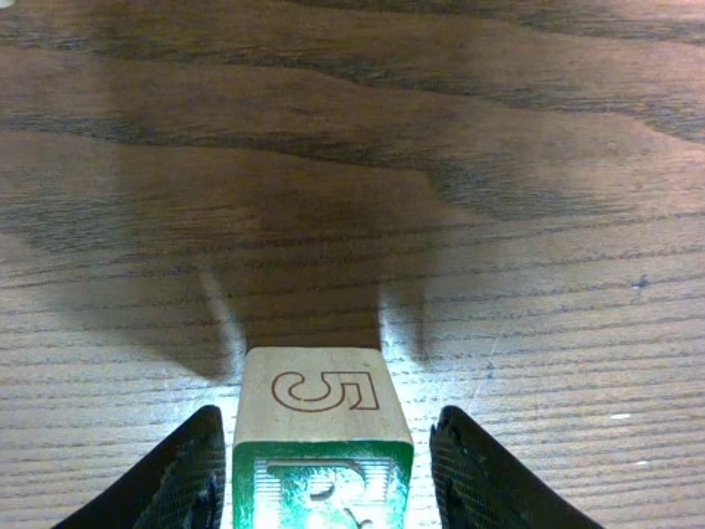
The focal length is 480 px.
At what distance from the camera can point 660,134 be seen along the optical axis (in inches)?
3.87

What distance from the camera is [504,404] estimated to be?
117 millimetres

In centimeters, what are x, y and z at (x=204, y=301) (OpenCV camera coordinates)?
(-3.1, 0.8, 9.8)

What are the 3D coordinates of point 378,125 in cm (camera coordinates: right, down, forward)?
(0.5, -2.6, 9.1)

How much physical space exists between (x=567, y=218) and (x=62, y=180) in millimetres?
101

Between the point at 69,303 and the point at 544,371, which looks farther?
the point at 544,371

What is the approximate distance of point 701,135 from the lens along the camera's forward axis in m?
0.099

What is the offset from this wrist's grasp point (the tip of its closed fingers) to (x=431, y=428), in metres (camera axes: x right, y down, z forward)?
(0.025, 0.006, 0.021)

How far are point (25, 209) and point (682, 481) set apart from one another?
172 mm

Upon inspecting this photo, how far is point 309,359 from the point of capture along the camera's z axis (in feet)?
0.327

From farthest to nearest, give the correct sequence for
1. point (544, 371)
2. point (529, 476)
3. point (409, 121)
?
point (544, 371), point (409, 121), point (529, 476)

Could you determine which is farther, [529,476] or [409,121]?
[409,121]

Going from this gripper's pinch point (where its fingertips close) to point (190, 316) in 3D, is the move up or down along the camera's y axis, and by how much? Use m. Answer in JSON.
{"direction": "up", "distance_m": 0.023}

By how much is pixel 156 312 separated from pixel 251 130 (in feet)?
0.140

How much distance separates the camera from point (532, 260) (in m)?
0.104

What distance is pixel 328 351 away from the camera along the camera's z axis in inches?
4.06

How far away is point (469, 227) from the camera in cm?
10.0

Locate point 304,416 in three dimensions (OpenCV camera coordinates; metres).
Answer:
(-0.008, 0.026, 0.083)

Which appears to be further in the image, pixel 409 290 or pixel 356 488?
pixel 409 290

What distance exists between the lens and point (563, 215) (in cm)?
10.2

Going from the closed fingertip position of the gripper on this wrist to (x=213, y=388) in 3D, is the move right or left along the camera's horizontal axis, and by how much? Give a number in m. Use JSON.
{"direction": "left", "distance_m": 0.025}

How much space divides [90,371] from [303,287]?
0.164ft

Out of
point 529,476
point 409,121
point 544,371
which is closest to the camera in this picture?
point 529,476

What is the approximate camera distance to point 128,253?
93 millimetres

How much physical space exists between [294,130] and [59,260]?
5.3 cm

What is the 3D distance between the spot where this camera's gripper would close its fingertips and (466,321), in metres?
0.040

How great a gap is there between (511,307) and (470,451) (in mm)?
42
